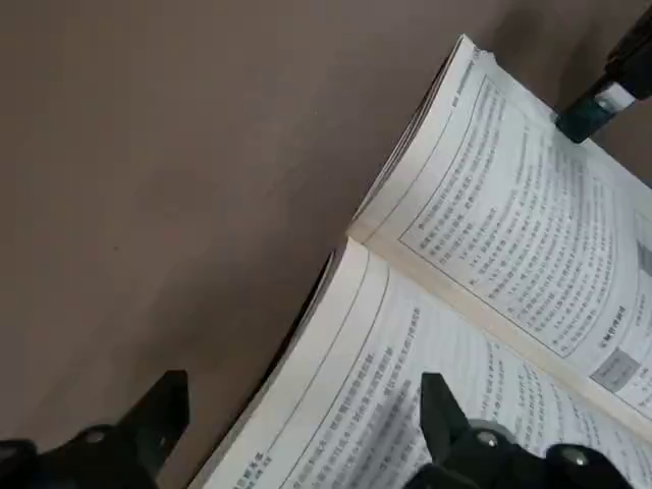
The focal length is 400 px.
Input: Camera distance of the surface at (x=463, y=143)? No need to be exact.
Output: 201 millimetres
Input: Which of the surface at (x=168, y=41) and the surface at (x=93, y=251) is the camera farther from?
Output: The surface at (x=168, y=41)
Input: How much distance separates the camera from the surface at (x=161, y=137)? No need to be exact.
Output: 189 millimetres
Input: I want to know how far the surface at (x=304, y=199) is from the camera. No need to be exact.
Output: 205 millimetres
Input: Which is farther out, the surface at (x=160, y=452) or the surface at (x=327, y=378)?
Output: The surface at (x=327, y=378)
